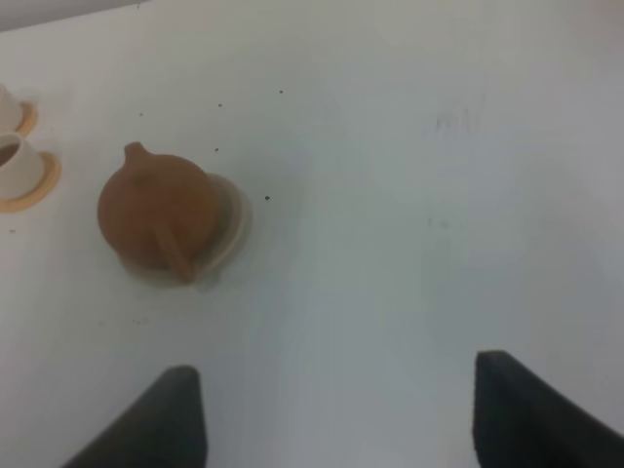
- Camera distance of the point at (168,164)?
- Roughly 44.3 cm from the viewpoint.
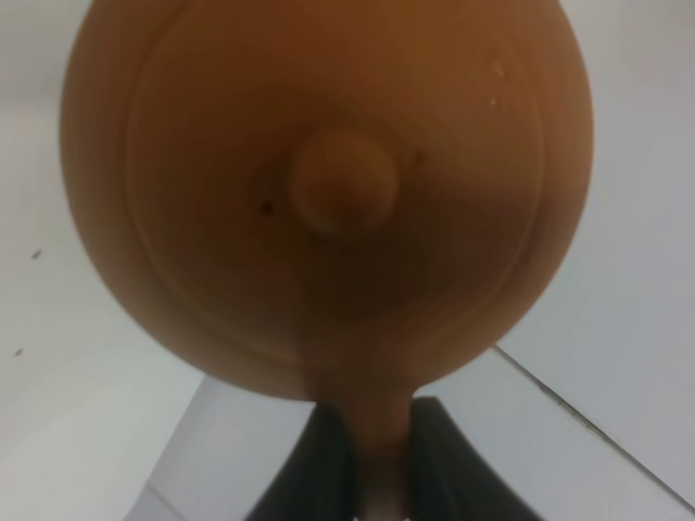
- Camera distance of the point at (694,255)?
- Roughly 41.5 cm from the viewpoint.
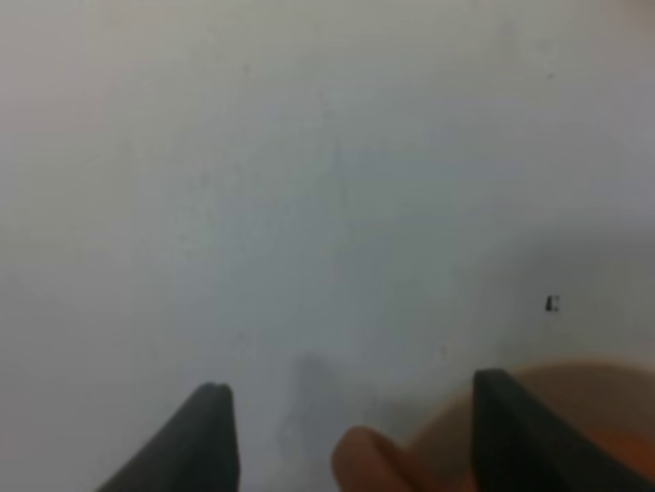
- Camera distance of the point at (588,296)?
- Roughly 16.2 cm from the viewpoint.
